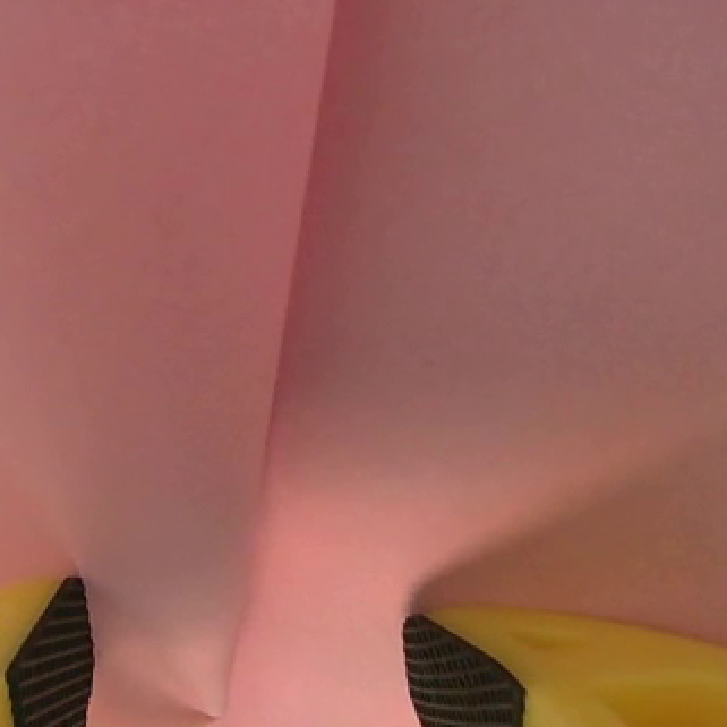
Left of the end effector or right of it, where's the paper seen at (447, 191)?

Right.

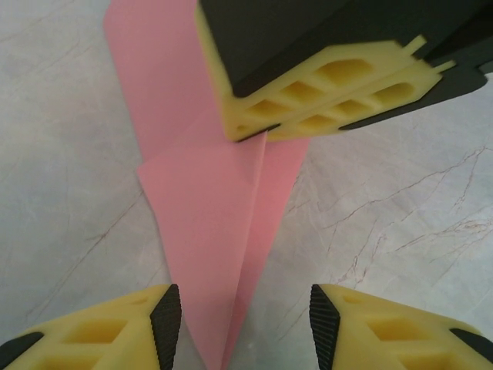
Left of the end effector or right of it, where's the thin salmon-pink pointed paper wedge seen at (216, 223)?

Left.

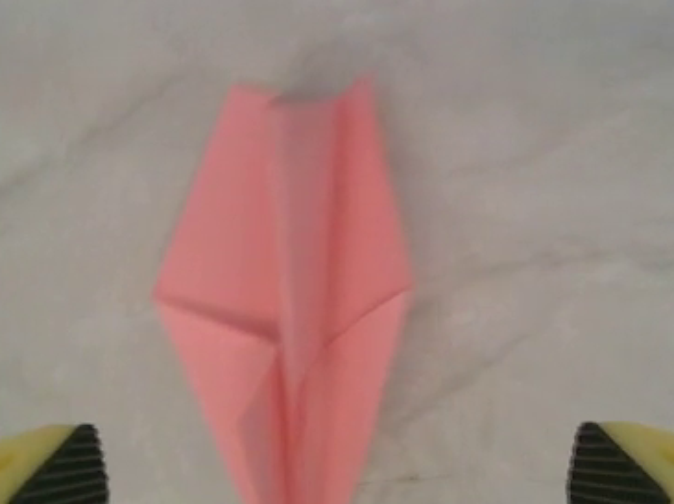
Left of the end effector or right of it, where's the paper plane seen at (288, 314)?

Left.

